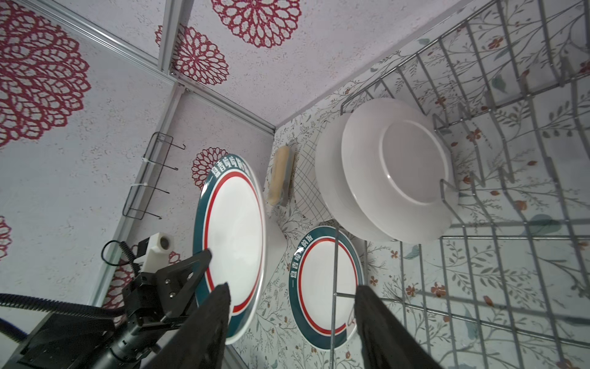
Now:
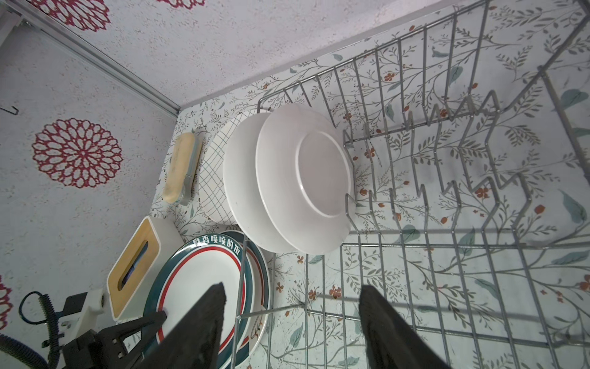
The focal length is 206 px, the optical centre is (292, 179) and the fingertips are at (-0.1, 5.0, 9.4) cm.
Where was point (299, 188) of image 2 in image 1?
[386, 177]
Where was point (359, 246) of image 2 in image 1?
[464, 239]
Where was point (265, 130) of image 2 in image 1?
[348, 129]
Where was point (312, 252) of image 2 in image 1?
[404, 238]
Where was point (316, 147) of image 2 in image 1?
[402, 137]
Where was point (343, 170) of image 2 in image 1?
[437, 156]
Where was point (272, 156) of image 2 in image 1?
[357, 150]
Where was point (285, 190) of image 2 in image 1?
[371, 180]
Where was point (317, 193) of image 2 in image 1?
[408, 182]
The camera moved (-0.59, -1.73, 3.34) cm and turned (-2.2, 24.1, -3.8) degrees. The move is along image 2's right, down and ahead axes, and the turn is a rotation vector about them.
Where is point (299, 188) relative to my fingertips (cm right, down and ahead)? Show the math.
Match in image 1: (386, 177)
Lens distortion: small, but non-square pixels can throw off triangulation
Estimated depth ≈ 21.5 cm
Right of the camera = (x − centre x) × depth / focal length = (299 − 292) × 21.5 / 206 = 0.7 cm
Down from the camera = (y − centre y) × depth / focal length = (188 − 179) × 21.5 / 206 = 0.9 cm
Offset = (right, down, depth) − fingertips = (0.7, 0.9, 21.5) − (-0.1, 5.0, 9.4) = (0.8, -4.1, 12.1) cm
Would closing now pinch that exact spot? no
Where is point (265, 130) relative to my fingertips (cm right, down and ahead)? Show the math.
Match in image 1: (348, 129)
Lens distortion: small
With the camera's turn undone = (348, 129) rotated by (2.2, -24.1, 3.8) degrees = (263, 123)
Disparity in y = 123 − 130 = -7 px, too small to triangulate
Estimated depth ≈ 21.7 cm
Right of the camera ≈ -2.9 cm
Down from the camera ≈ -4.9 cm
Offset = (right, down, depth) − fingertips = (-2.9, -4.9, 21.7) − (-0.1, 5.0, 9.4) = (-2.8, -9.9, 12.3) cm
Would closing now pinch that exact spot? no
